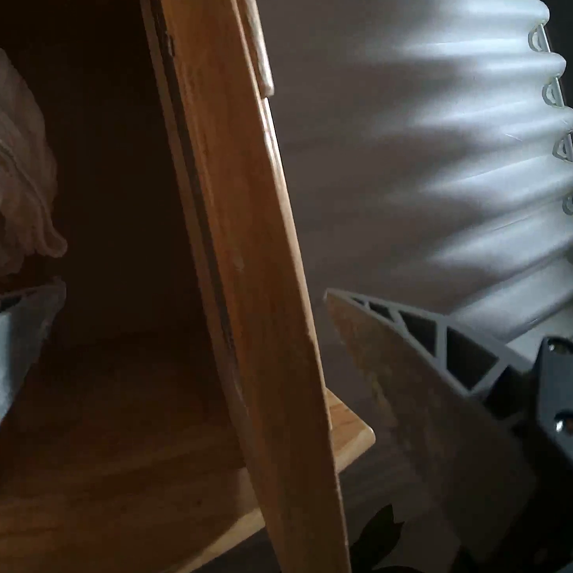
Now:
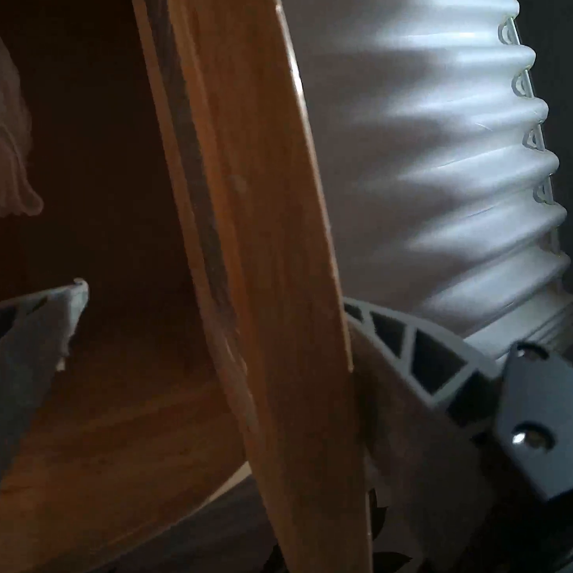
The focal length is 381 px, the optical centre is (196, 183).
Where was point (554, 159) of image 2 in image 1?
out of view
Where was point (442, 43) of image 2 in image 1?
[469, 51]
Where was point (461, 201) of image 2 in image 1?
[488, 214]
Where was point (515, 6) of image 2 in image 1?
[545, 12]
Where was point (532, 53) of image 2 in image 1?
[563, 60]
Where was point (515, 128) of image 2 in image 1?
[545, 137]
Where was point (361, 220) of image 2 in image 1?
[385, 233]
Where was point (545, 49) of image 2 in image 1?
out of view
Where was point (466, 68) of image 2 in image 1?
[494, 76]
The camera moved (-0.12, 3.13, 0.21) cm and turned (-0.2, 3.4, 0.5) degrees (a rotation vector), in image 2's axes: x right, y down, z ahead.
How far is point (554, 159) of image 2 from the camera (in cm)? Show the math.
Same point in image 1: out of view, so can't triangulate
Depth ≈ 145.5 cm
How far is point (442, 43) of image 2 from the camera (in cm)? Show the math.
Same point in image 1: (469, 51)
Lens distortion: too large to triangulate
Depth ≈ 133.7 cm
